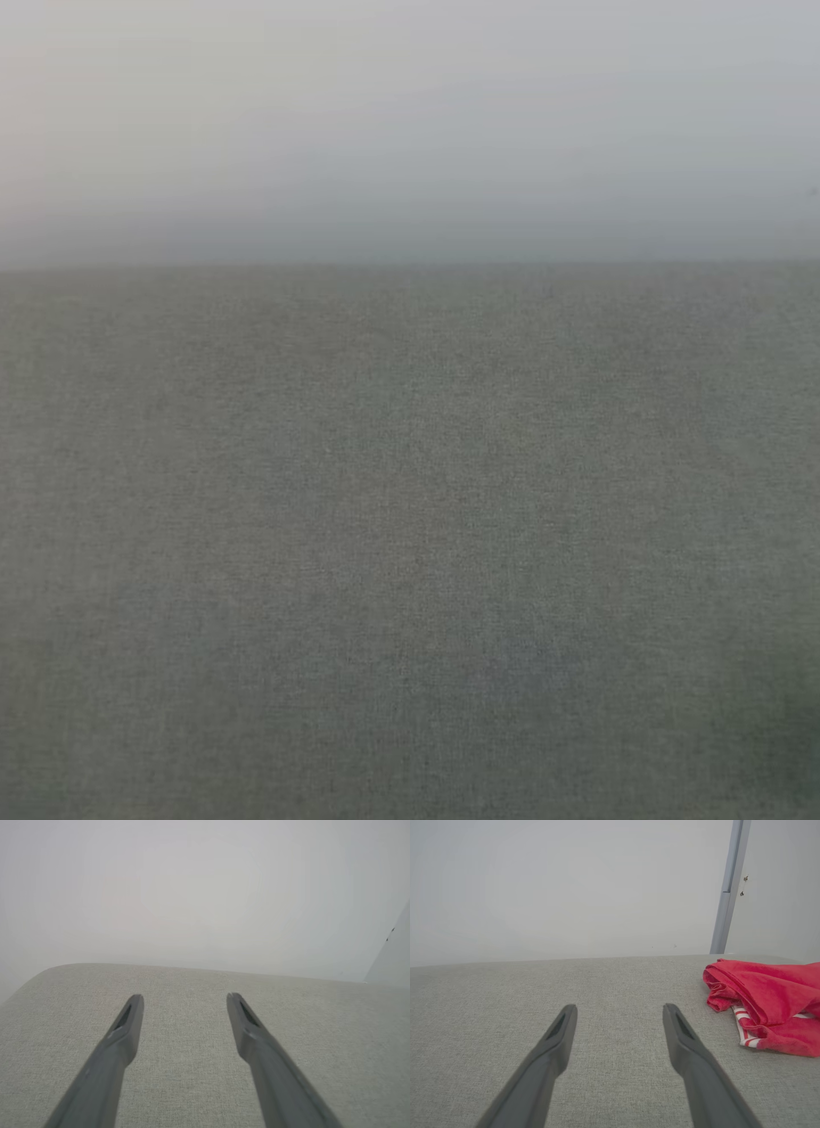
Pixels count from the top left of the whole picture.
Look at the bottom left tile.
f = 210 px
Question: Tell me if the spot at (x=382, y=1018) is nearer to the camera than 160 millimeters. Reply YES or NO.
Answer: NO

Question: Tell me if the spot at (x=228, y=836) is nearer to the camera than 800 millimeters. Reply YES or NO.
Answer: YES

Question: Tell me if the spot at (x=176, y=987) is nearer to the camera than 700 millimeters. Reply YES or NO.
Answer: YES

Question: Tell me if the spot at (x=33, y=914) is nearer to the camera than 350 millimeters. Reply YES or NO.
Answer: NO

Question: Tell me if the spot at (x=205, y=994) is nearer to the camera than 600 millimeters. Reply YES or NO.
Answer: YES

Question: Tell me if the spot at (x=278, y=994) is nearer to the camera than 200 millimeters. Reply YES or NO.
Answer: NO

